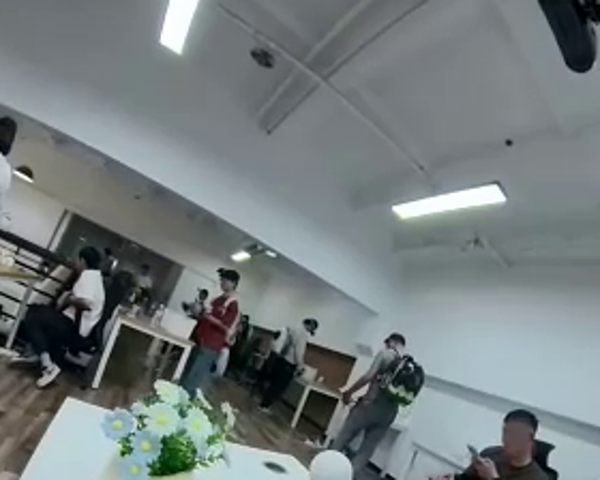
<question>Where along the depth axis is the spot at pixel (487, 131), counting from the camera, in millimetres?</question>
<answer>2752 mm from the camera.</answer>
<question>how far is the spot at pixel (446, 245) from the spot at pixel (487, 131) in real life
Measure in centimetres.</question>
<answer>Roughly 169.0 cm.</answer>
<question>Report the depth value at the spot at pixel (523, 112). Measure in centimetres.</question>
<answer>About 239.1 cm from the camera.</answer>
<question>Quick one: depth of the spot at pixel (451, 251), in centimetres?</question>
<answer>Roughly 420.4 cm.</answer>
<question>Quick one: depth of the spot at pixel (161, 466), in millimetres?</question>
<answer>It's about 286 mm away.</answer>
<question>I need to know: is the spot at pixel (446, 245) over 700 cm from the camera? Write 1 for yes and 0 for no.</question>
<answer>0</answer>
